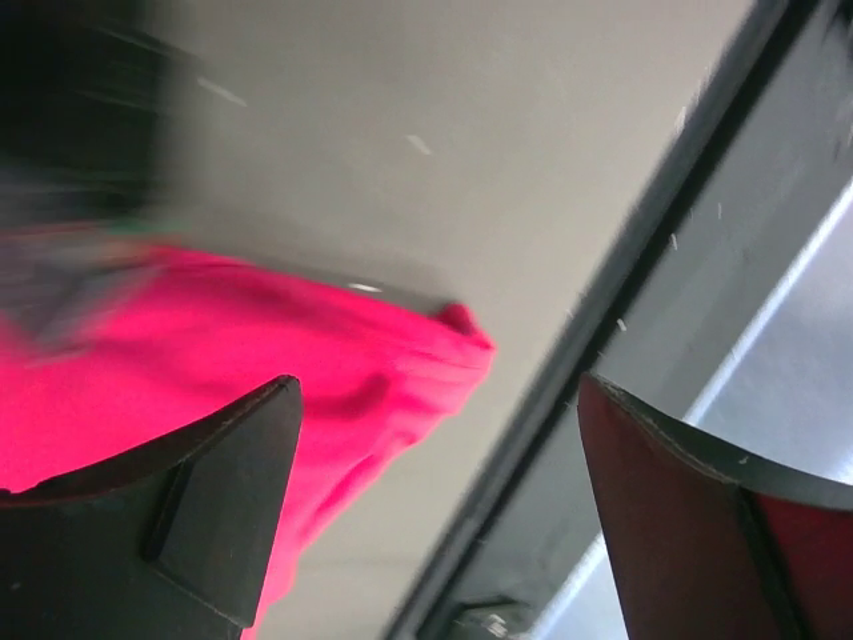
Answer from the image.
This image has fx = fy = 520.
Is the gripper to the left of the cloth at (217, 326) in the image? No.
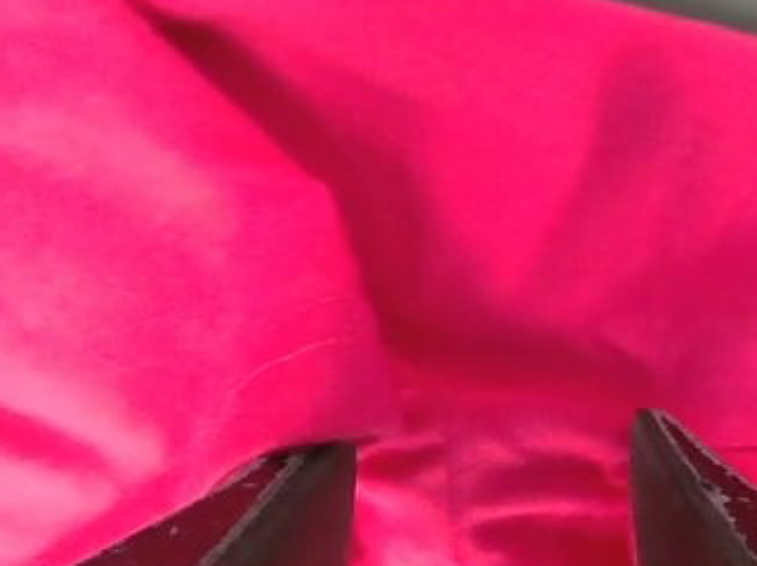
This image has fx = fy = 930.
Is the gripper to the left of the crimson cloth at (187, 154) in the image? No.
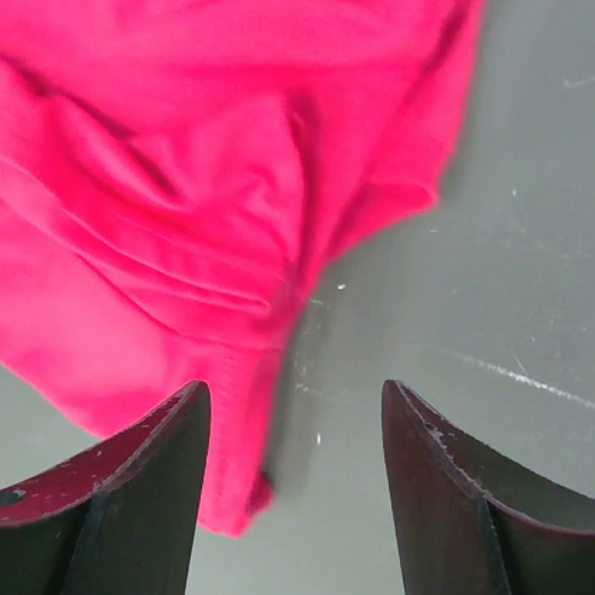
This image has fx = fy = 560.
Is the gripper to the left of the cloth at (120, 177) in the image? No.
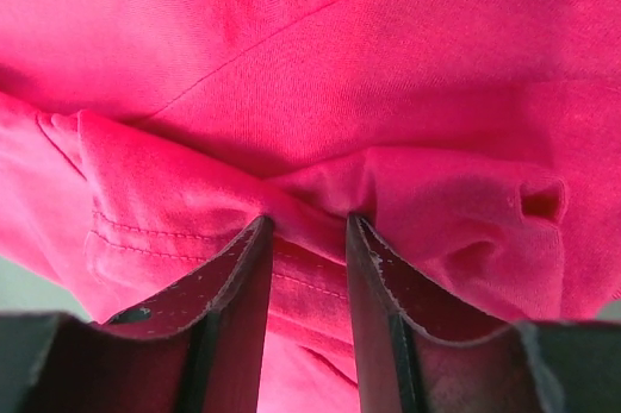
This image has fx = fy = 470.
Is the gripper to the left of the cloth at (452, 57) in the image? Yes.
